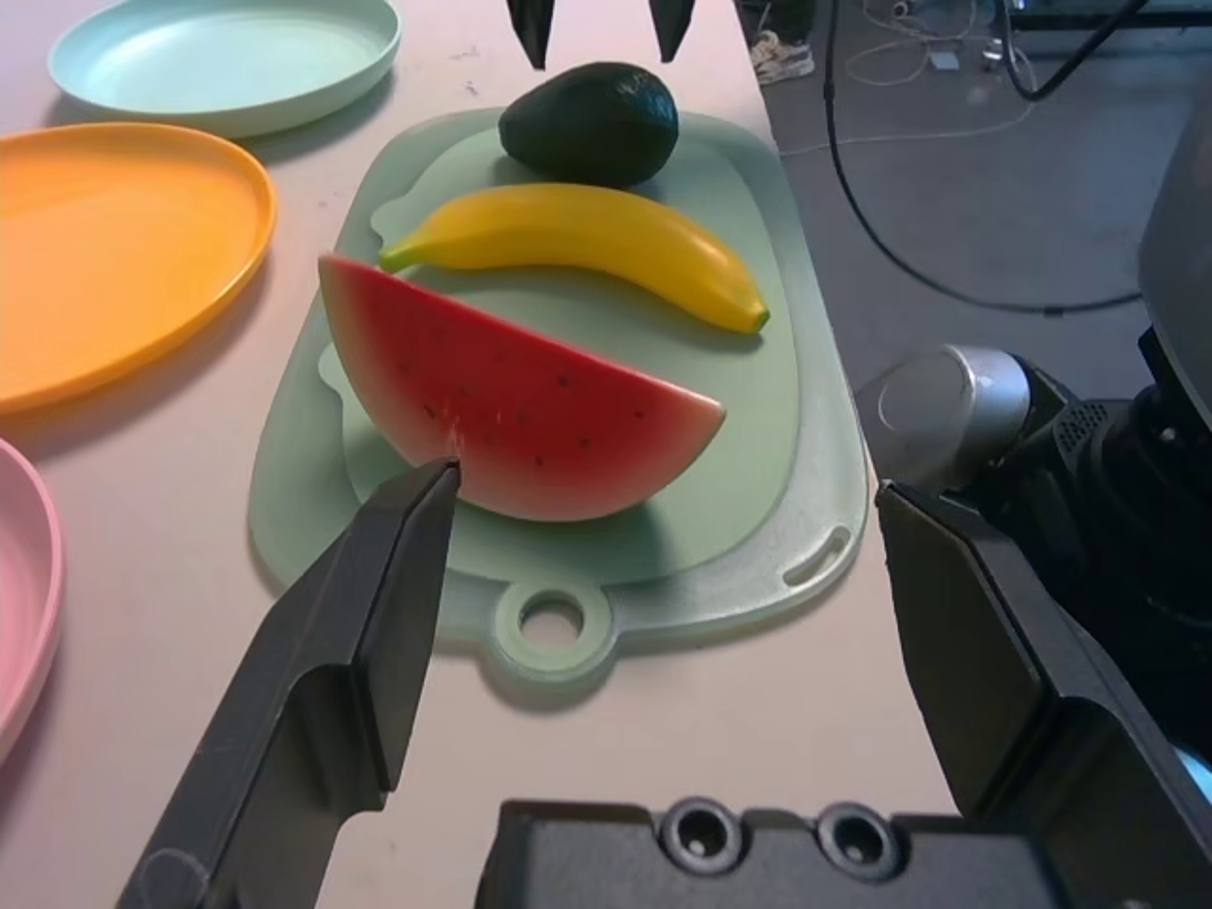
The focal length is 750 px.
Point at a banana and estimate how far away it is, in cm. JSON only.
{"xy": [574, 226], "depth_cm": 31.2}
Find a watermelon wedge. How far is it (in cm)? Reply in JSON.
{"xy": [561, 434], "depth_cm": 20.3}
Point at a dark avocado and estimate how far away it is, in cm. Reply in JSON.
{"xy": [599, 124], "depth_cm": 33.8}
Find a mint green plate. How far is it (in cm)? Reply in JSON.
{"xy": [230, 67], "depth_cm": 45.0}
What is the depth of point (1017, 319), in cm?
154.6
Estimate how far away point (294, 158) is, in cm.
39.4
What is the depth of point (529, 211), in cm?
31.5
